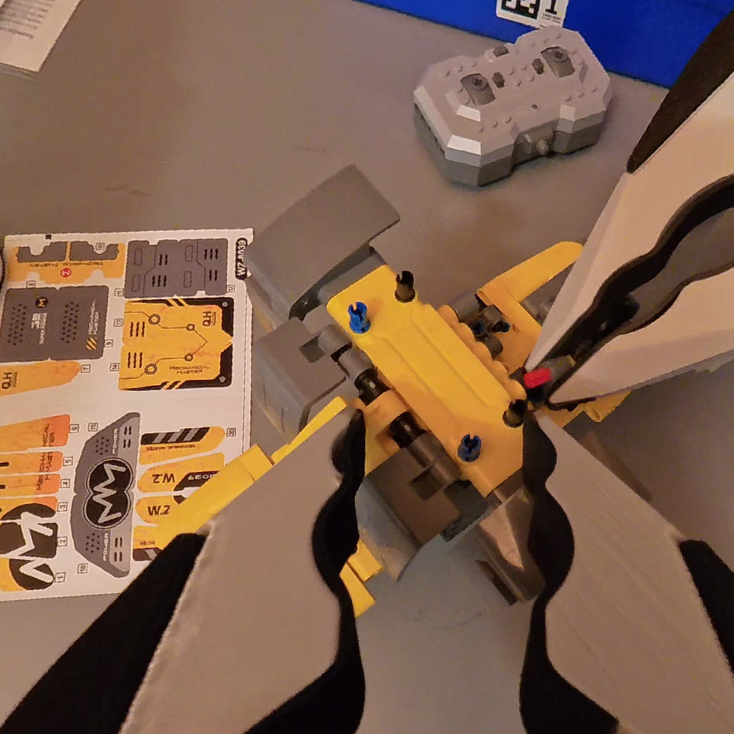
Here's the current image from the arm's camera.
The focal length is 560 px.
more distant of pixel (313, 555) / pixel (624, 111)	pixel (624, 111)
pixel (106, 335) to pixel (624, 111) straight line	32.4 cm
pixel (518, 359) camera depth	20.7 cm
